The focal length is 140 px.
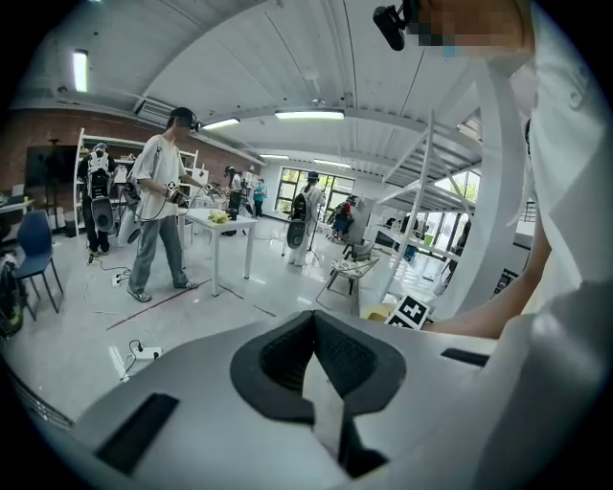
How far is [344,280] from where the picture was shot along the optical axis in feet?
7.917

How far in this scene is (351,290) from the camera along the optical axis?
2.047m

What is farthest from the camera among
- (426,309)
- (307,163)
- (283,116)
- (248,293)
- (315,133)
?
(307,163)

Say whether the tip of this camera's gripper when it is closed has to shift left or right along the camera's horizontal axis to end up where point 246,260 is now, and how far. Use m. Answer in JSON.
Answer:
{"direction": "left", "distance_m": 0.809}

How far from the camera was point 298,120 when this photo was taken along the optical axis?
2702 mm

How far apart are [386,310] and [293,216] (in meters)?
2.035

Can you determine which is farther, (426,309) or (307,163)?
(307,163)

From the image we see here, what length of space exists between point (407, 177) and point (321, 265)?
2.166 meters

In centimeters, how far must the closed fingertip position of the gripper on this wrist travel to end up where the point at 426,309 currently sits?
30.6

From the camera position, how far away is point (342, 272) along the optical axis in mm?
1559

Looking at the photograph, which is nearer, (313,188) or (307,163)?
(313,188)

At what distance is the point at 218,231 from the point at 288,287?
113.7cm

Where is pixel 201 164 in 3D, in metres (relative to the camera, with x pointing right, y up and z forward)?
(-3.316, 2.419, 3.518)

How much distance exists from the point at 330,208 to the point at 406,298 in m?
5.024

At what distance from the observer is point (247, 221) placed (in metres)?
1.525

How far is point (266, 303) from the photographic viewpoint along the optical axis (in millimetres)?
1480

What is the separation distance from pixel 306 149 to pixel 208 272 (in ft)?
14.206

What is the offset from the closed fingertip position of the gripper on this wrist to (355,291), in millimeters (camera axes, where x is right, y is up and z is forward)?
(688, -683, 1935)

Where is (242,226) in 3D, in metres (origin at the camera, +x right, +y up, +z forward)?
(-0.708, 0.172, 1.451)

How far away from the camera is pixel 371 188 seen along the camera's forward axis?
4.679 m

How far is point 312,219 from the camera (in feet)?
7.901

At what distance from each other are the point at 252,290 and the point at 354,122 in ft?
11.597

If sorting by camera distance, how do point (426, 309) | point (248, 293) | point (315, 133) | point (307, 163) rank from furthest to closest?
1. point (307, 163)
2. point (315, 133)
3. point (248, 293)
4. point (426, 309)

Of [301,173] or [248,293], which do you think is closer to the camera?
[248,293]

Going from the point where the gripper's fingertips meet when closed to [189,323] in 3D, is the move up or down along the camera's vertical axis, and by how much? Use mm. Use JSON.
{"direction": "down", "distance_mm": 641}

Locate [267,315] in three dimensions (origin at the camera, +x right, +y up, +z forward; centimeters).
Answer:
(-41.8, -73.4, 133.0)

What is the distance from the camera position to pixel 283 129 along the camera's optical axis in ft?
10.586
